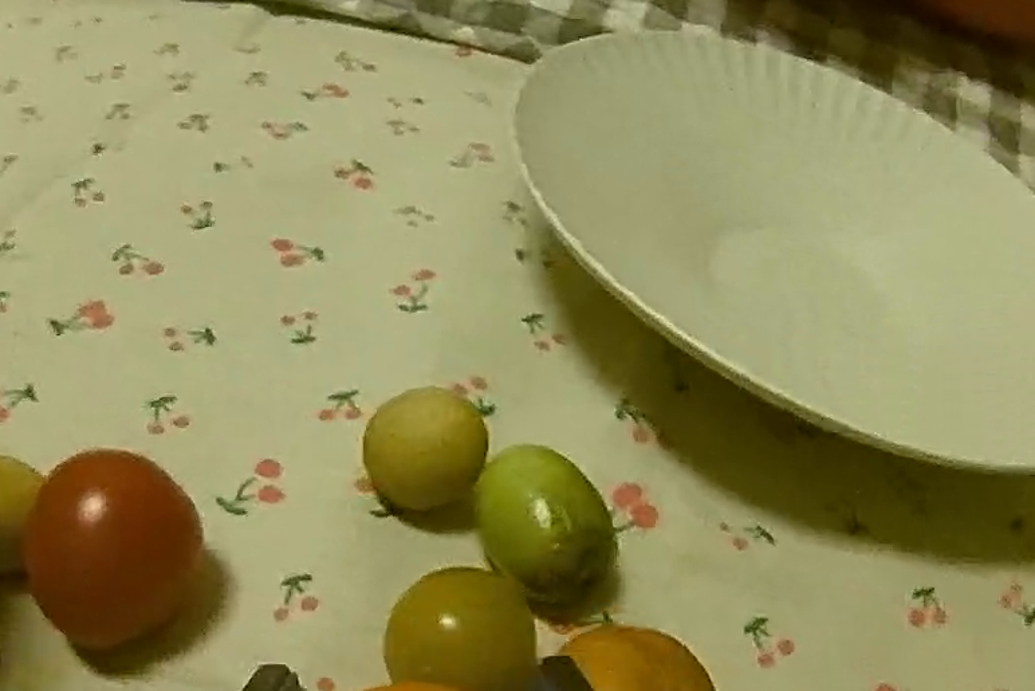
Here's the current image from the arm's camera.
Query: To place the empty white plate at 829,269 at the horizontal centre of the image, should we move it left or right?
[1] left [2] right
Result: 1
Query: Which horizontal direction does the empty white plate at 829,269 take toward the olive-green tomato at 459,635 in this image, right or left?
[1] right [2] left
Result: 2
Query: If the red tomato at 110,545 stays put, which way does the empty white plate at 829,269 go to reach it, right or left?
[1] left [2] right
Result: 1
